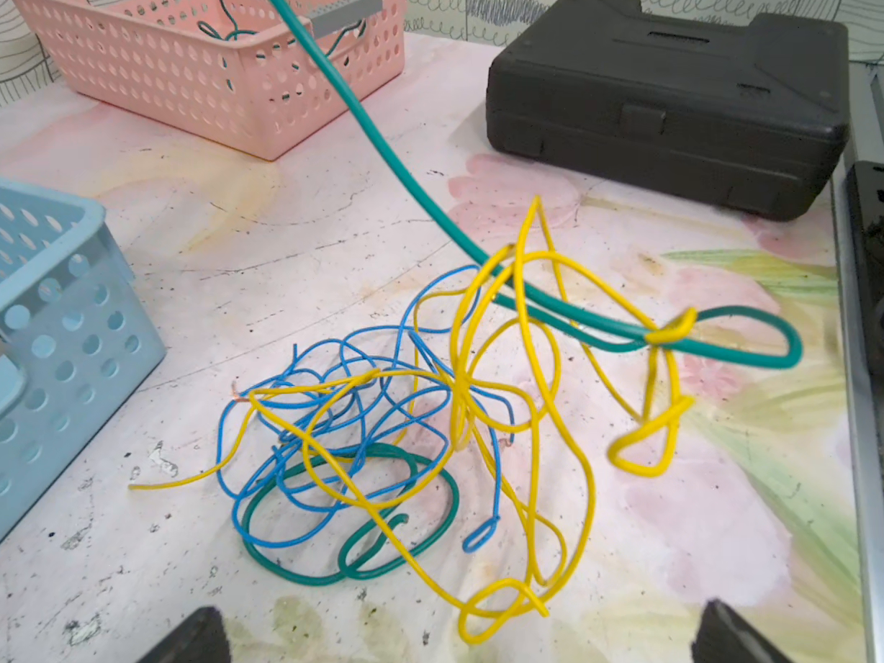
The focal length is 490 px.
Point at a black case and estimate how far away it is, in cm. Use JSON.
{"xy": [702, 111], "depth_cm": 30.1}
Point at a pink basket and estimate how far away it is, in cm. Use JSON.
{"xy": [247, 93], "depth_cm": 34.0}
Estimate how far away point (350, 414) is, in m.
0.238
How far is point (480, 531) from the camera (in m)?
0.201
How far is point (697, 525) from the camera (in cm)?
20.1
